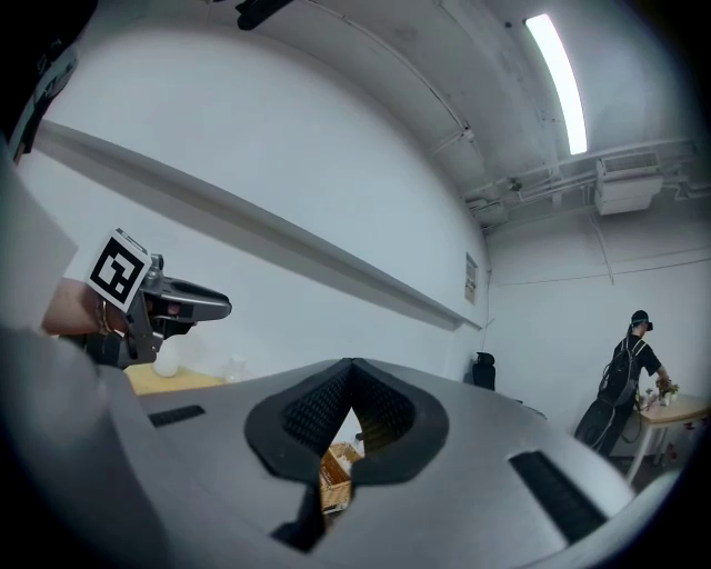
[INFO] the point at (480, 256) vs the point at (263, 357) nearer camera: The point at (263, 357).
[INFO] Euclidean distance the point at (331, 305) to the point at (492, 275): 2.54 m.
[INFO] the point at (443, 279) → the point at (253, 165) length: 1.48 m.
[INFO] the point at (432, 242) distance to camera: 1.28 m.
